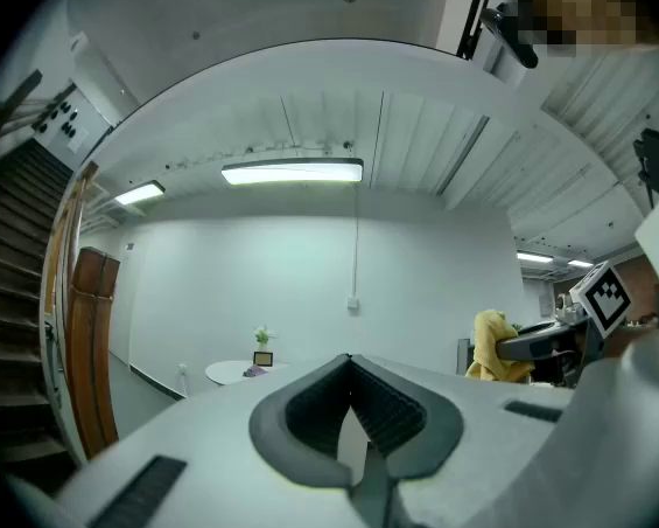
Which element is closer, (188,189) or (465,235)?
(465,235)

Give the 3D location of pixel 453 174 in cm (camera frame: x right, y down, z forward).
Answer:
(123.6, -92.9, 143.1)

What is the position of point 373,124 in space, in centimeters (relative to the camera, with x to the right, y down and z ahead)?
(32.6, -110.0, 114.5)

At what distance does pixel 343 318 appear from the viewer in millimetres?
1458

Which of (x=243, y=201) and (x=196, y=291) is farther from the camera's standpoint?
(x=243, y=201)

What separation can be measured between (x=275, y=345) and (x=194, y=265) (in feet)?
4.418

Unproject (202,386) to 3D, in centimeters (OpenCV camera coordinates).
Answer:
(-133.9, 123.2, 137.7)

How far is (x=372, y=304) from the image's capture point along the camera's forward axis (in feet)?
4.809

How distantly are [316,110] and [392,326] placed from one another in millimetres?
1841

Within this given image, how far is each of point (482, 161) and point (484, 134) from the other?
24.0 cm

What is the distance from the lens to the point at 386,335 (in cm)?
137.4

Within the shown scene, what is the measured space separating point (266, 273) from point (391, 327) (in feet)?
4.105

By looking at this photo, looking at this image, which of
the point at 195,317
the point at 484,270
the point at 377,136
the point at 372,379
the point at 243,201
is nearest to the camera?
the point at 372,379

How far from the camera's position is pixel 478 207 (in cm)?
164.2

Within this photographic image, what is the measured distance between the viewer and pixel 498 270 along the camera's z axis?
141.1 cm

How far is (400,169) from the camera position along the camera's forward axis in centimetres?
154.7

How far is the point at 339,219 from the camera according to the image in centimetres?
173.9

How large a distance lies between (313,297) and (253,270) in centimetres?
66.4

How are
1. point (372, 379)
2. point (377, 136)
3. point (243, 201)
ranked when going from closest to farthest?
point (372, 379) < point (377, 136) < point (243, 201)

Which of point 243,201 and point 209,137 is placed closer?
point 209,137

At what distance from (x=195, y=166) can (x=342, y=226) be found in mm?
1836

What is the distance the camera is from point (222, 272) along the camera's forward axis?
171.8cm

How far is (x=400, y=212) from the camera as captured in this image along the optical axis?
5.601ft
